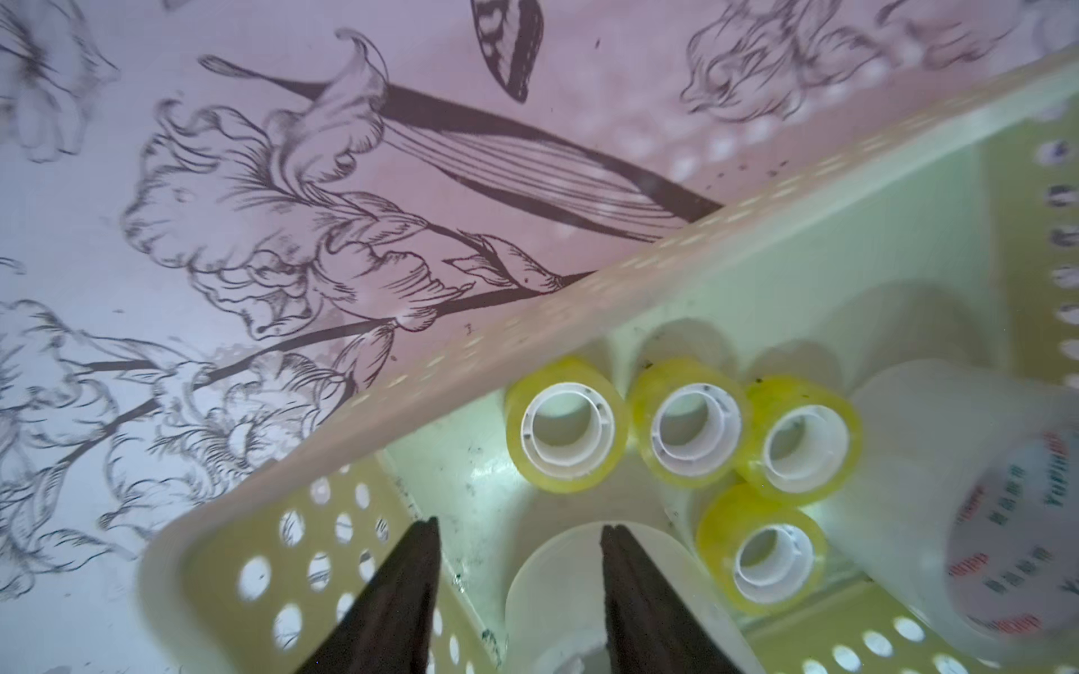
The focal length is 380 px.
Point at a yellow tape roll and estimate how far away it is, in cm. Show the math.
Location: (567, 467)
Opposite edges: (510, 456), (622, 400)
Span in the image = √((622 - 510)² + (456 - 400)²) = 125 px
True span ≈ 4.7 cm
Distance = focal length · true span / span in the image = 380 · 4.7 / 125 = 14.3 cm
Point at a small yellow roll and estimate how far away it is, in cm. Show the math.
Location: (691, 464)
Opposite edges: (672, 358), (711, 482)
Span in the image = √((711 - 672)² + (482 - 358)²) = 130 px
True span ≈ 4.9 cm
Distance = focal length · true span / span in the image = 380 · 4.9 / 130 = 14.3 cm
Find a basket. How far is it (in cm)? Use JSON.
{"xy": [908, 246], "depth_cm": 15.5}
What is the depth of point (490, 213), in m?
0.140
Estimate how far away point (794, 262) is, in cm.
15.2
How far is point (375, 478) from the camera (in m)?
0.147
